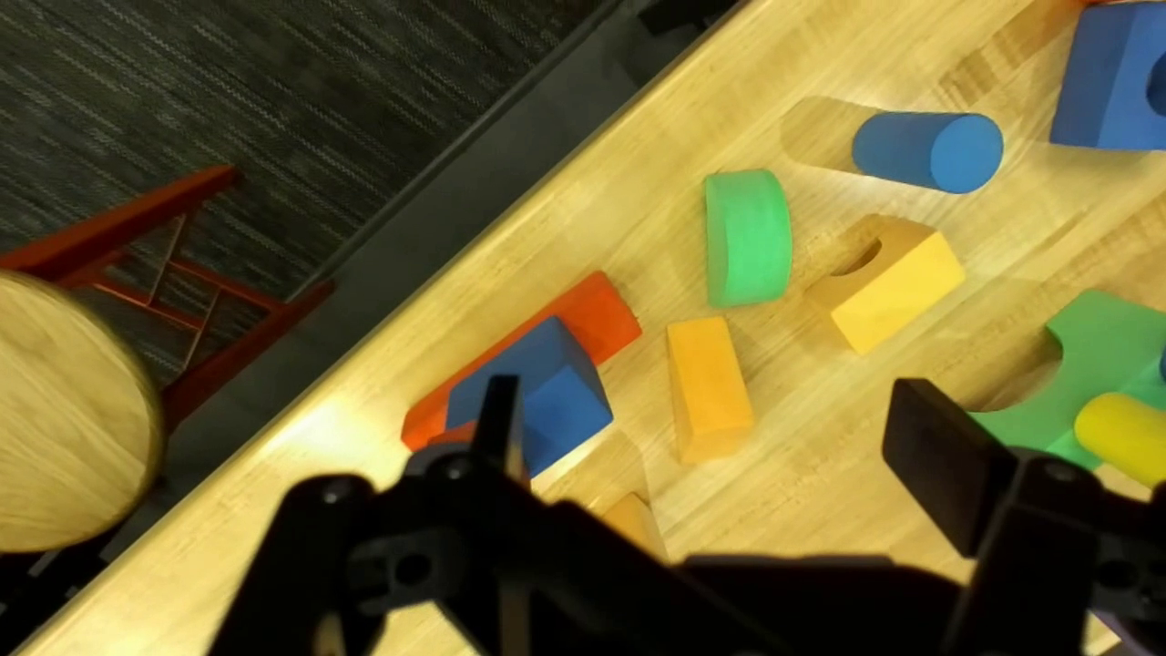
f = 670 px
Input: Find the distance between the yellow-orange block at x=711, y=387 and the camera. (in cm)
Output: 39.7 cm
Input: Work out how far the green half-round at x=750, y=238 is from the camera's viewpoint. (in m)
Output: 0.364 m
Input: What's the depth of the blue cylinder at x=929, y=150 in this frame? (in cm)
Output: 32.1 cm
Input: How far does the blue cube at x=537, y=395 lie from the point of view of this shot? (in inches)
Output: 11.8 in
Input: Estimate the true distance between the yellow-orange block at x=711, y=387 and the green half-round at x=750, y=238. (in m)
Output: 0.092 m
